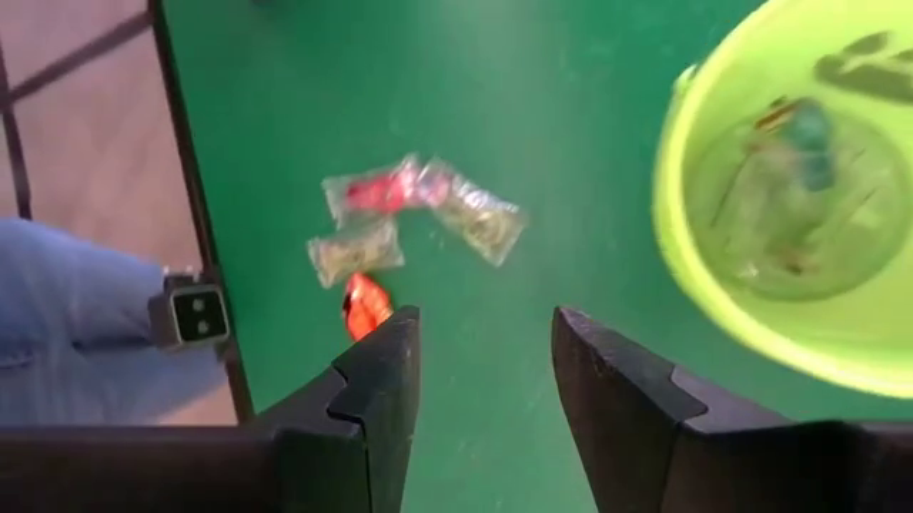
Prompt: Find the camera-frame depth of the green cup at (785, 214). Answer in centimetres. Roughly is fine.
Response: 24

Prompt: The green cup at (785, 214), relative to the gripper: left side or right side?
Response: right

